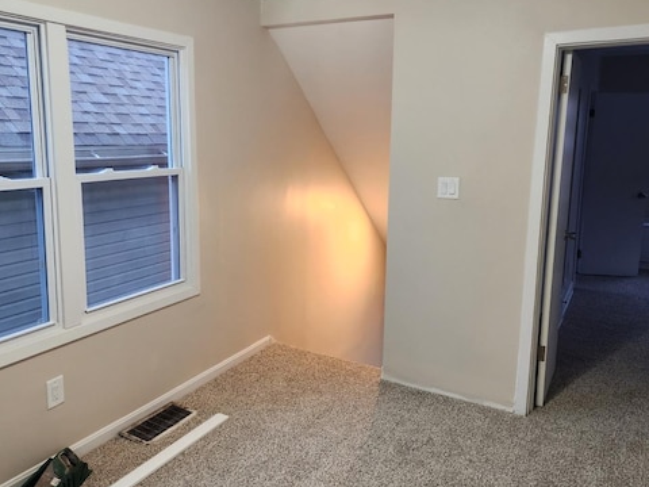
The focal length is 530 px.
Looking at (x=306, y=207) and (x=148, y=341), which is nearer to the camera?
(x=148, y=341)

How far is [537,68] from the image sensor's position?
2581mm

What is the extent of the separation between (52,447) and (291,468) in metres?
1.06

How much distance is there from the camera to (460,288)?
2.96 m

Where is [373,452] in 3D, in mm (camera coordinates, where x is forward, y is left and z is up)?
(2540, -227, -977)

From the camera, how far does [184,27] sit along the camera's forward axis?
2.66 m

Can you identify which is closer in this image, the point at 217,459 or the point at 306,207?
the point at 217,459

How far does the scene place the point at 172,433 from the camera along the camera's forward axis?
2635 millimetres

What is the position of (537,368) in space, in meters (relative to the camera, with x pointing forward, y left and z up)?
(2.99, -1.15, -0.68)

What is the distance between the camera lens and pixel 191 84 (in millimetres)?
2746

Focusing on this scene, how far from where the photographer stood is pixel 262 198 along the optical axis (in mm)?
3450

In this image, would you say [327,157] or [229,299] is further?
[327,157]

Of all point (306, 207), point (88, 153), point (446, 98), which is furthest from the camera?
point (306, 207)

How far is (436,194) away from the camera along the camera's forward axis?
2.91 meters

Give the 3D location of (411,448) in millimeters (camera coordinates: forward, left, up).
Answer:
(2589, -410, -972)

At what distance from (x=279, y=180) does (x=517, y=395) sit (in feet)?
6.39

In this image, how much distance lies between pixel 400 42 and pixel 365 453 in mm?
2105

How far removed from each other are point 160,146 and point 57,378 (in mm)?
1247

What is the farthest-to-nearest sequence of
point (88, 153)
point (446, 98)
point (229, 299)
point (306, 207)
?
point (306, 207), point (229, 299), point (446, 98), point (88, 153)

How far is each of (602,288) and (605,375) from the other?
2.13 meters

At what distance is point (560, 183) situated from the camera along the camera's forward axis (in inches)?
108

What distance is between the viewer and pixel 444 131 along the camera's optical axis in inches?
111

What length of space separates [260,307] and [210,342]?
0.53 meters
